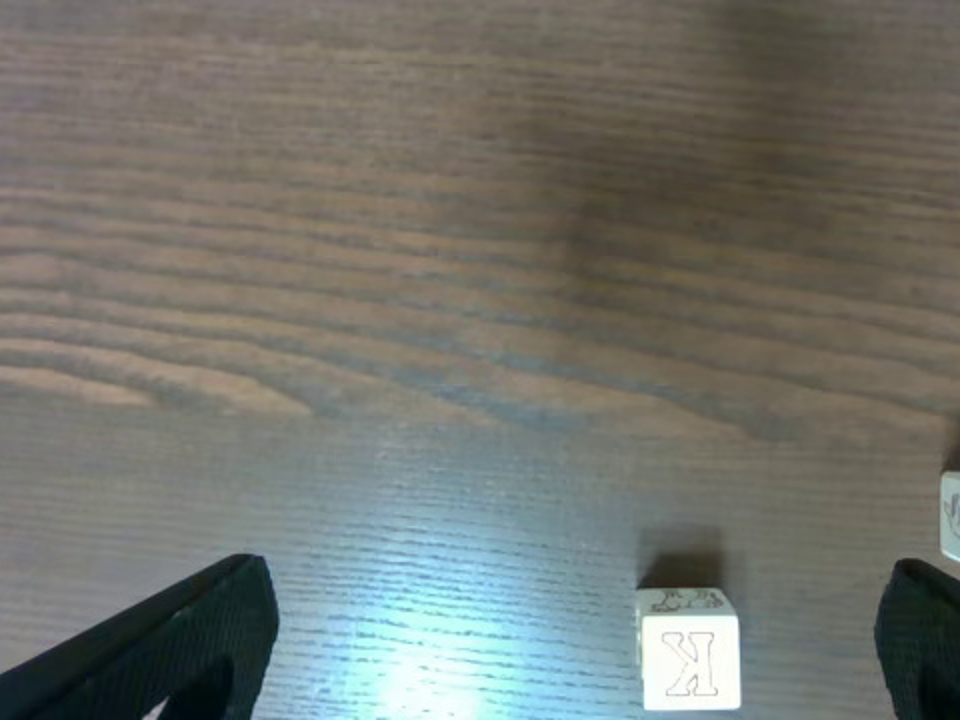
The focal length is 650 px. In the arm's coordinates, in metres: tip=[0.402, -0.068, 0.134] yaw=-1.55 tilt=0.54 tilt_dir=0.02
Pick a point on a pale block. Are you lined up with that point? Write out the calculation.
Pale block: pixel (689, 623)
Going straight down, the gripper lands at: (568, 486)
Gap right in the picture ≈ 0.038 m
Gap up in the picture ≈ -0.039 m
Picture right, in the arm's axes = (cos(yaw), sin(yaw)) = (cos(-1.55), sin(-1.55)) = (0.021, -1.000)
Picture up, in the arm's axes = (-sin(yaw), cos(yaw)) = (1.000, 0.021)
Move = gap right · picture right + gap up · picture up = 0.038 · (0.021, -1.000) + (-0.039) · (1.000, 0.021) = (-0.038, -0.039) m
New position = tip + move = (0.402, -0.068) + (-0.038, -0.039) = (0.364, -0.107) m
Length of the move = √((-0.038)² + (-0.039)²) = 0.054 m
Lined up (within 0.02 m)? 0.054 ≥ 0.02, so no
